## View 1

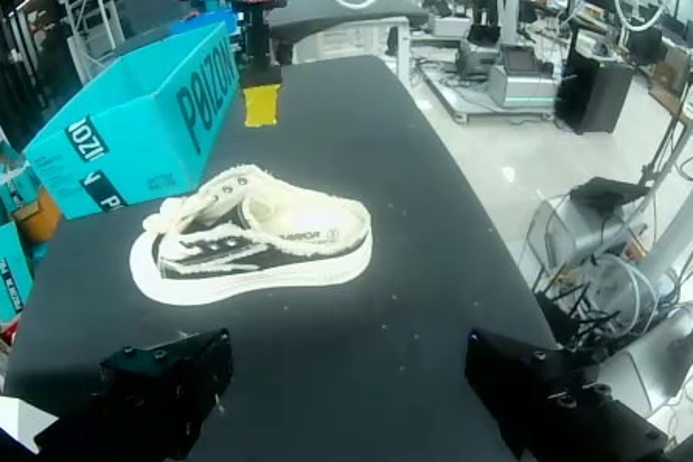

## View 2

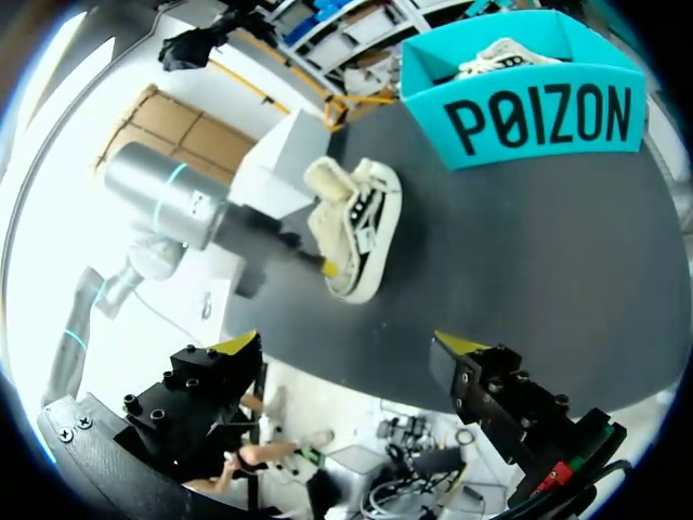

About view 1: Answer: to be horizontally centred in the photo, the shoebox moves right.
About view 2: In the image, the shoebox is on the right.
